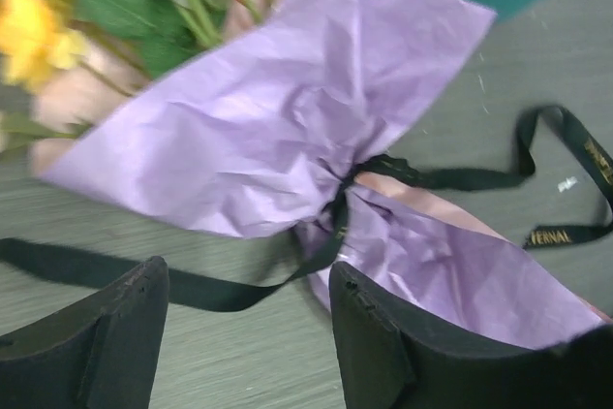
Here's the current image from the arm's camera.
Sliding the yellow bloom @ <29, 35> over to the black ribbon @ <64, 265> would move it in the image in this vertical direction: down.
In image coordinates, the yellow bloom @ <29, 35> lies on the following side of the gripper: left.
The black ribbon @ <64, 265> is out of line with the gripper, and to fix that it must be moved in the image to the right.
